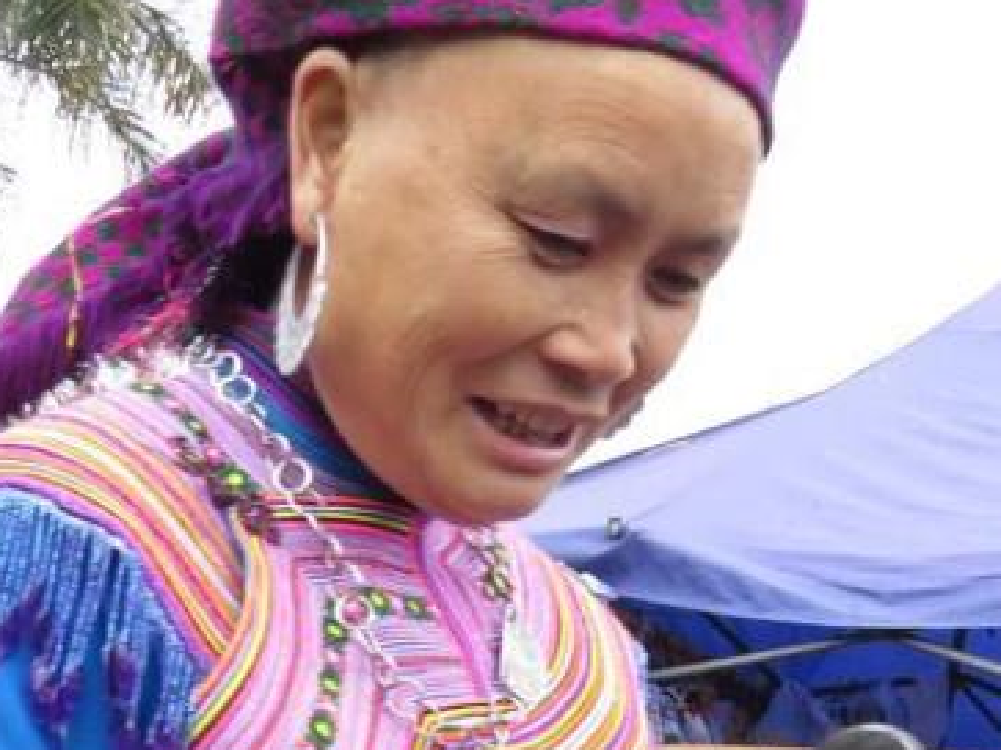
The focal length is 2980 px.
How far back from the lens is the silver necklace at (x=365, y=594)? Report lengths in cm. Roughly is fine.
About 130 centimeters from the camera.
